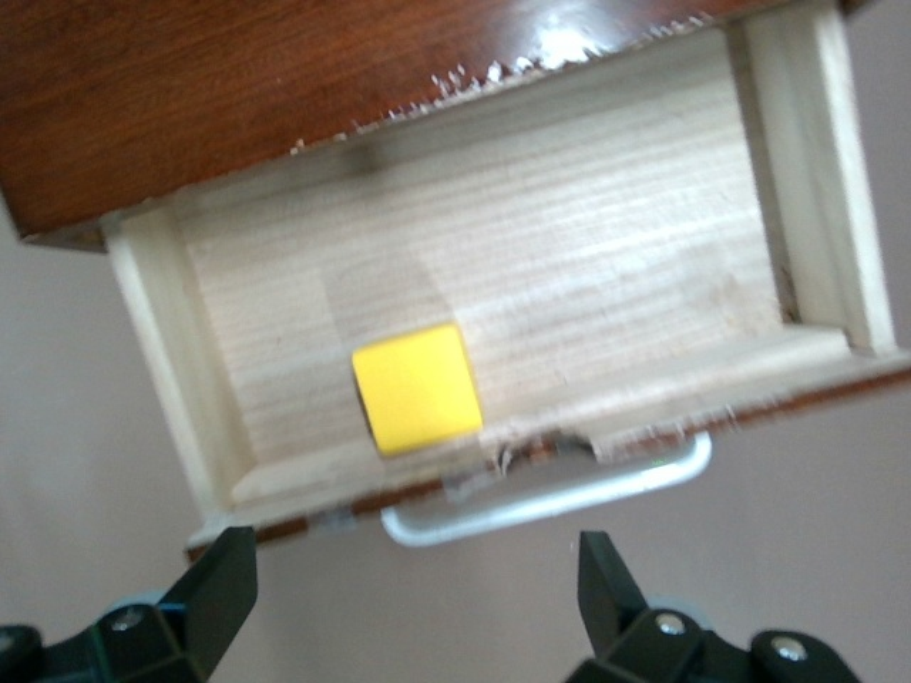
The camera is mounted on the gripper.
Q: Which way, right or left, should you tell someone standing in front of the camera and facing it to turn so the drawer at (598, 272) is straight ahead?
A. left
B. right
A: A
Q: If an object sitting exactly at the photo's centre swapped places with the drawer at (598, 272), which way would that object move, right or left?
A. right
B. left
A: A
